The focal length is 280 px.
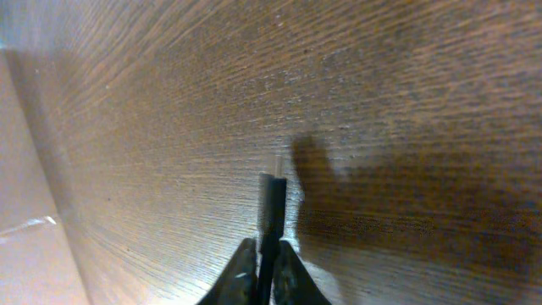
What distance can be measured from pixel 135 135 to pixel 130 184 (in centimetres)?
5.2

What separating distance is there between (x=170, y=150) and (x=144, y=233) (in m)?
0.110

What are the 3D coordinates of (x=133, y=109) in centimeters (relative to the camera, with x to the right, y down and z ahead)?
(-9.0, -2.8, 18.2)

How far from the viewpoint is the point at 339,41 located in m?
0.072

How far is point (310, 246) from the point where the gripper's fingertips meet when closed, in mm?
15

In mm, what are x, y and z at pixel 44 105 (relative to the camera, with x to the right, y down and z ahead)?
(-355, -73, 431)

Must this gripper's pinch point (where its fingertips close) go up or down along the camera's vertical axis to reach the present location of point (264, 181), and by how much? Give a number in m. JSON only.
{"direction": "up", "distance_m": 0.024}

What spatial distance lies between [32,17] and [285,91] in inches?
16.63

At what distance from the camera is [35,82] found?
1.443ft

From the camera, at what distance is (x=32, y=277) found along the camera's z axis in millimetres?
638

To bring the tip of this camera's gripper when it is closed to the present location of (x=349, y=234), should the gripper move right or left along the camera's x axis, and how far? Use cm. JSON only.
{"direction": "right", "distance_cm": 2.5}

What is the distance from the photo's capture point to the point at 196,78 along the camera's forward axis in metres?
0.121

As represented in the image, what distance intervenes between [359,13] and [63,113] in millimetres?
398

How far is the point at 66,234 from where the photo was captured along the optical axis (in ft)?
2.197

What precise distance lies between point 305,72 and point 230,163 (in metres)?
0.054

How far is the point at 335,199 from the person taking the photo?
0.276ft

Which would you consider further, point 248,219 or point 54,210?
point 54,210

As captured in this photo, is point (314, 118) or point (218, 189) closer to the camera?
point (314, 118)

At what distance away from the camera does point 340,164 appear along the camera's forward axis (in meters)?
0.080

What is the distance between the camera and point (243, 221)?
0.122 m

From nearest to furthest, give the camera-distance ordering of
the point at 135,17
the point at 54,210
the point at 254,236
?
1. the point at 254,236
2. the point at 135,17
3. the point at 54,210

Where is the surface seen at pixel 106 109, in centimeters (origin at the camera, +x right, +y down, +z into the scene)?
(-13.3, -3.4, 22.4)

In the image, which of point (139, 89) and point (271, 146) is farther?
point (139, 89)

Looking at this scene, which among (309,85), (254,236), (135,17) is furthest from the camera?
(135,17)

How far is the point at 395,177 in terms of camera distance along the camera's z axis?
6.9 cm

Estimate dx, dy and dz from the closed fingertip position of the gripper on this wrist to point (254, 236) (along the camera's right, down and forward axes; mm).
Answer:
(-6, 2, 24)
